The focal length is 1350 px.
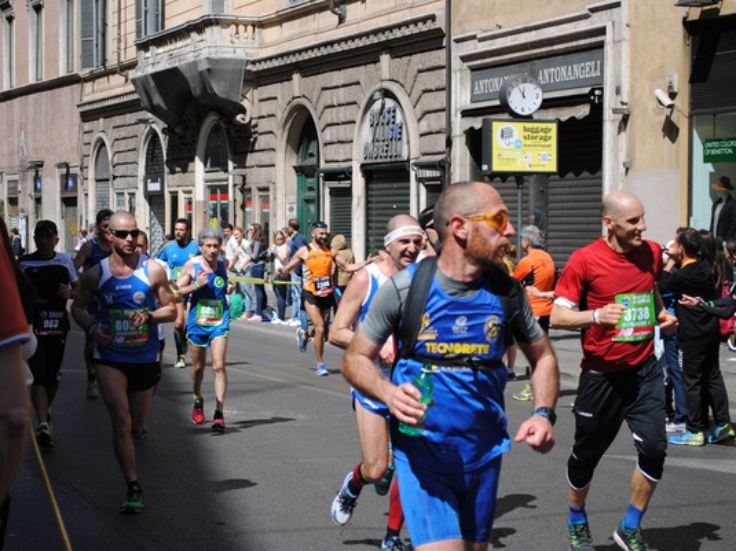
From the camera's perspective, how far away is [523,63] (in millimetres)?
23171

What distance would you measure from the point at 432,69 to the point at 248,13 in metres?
9.33

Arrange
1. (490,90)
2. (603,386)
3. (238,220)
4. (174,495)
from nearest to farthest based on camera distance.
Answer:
1. (603,386)
2. (174,495)
3. (490,90)
4. (238,220)

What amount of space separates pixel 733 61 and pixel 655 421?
1271 centimetres

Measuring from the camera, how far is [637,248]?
288 inches

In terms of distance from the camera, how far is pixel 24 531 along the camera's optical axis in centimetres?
781

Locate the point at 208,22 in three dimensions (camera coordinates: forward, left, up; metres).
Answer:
(32.80, 3.87, 6.15)

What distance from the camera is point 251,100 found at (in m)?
33.4

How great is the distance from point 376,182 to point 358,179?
1.58ft

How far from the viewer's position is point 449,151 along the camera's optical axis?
81.7 feet

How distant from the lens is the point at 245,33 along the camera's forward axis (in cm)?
3309

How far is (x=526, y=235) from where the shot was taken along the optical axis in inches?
590

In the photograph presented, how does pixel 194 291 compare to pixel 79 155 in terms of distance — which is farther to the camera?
pixel 79 155

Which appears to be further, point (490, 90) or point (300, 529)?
point (490, 90)

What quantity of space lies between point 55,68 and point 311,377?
1413 inches

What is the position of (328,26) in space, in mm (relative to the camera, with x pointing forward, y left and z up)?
(29583, 873, 5447)

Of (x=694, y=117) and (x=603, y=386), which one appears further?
(x=694, y=117)

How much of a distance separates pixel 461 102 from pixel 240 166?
421 inches

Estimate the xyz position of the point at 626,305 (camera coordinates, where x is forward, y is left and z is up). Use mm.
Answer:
(7208, -1375, -161)

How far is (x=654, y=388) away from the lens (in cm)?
723

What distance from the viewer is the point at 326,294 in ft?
57.3

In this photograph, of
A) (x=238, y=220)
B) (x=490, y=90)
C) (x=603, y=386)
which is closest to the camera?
(x=603, y=386)

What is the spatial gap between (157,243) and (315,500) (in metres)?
32.9
